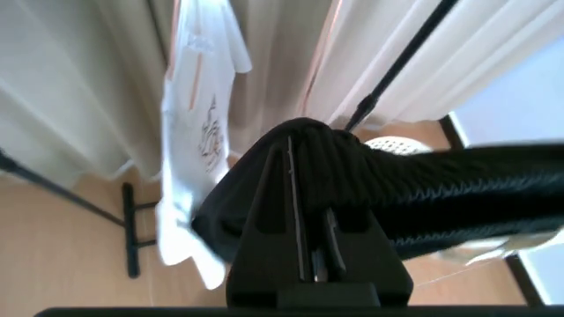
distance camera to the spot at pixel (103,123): 95.7cm.
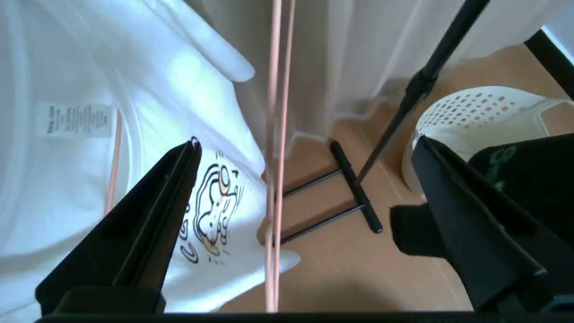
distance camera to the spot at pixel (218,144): 50.3cm.
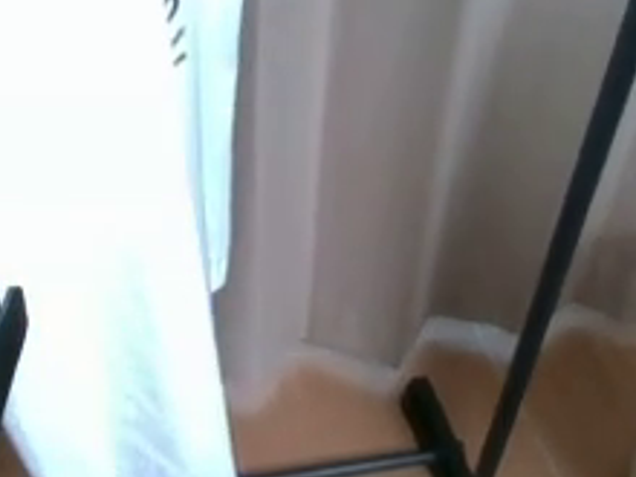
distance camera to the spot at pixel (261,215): 101.9cm.
